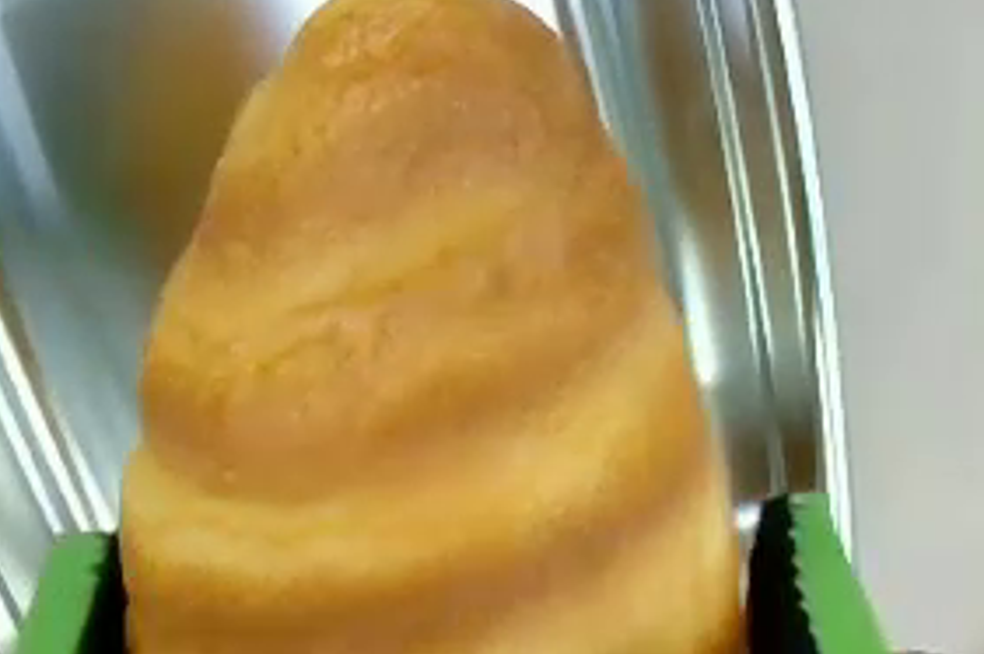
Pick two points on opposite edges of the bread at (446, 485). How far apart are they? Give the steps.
Actual size ~ 6.1 cm
Edges: (122, 505), (724, 469)
Size in the image = sqrt((724 - 122)**2 + (505 - 469)**2) = 603 px
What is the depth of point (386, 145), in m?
0.112
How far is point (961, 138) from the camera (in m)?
0.226
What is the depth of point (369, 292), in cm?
11.3
